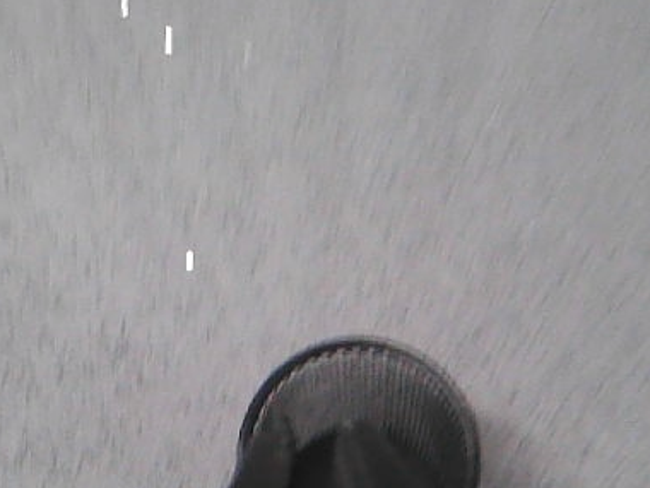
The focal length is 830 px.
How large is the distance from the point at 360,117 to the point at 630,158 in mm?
159

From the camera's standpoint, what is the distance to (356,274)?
45.3 cm

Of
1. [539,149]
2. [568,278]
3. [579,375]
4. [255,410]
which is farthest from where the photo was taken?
[539,149]

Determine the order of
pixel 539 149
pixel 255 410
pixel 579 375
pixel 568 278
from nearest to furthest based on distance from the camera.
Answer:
pixel 255 410, pixel 579 375, pixel 568 278, pixel 539 149

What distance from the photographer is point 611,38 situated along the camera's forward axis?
0.535 meters

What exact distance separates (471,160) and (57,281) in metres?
0.245

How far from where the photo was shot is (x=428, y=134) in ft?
1.653

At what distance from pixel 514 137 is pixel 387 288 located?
12.7 centimetres

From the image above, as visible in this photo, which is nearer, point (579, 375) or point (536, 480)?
point (536, 480)

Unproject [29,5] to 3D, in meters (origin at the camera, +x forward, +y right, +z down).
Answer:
(0.579, -0.202, -0.162)

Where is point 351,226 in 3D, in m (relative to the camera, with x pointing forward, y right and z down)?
(0.471, 0.015, -0.010)

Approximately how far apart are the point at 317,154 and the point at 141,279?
0.419 ft

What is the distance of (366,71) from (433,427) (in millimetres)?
277

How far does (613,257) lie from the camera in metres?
0.452

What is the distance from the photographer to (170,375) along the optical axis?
1.397ft

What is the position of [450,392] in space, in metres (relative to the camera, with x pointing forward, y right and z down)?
(0.315, 0.047, 0.056)

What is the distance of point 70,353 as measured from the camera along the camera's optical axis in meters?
0.435

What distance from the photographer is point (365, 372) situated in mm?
332

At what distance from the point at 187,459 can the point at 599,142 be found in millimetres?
293

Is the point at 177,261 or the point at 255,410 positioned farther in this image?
the point at 177,261

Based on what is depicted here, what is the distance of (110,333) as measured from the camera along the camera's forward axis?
44.1cm

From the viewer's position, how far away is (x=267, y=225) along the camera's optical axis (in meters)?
0.474

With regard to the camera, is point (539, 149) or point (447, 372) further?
point (539, 149)
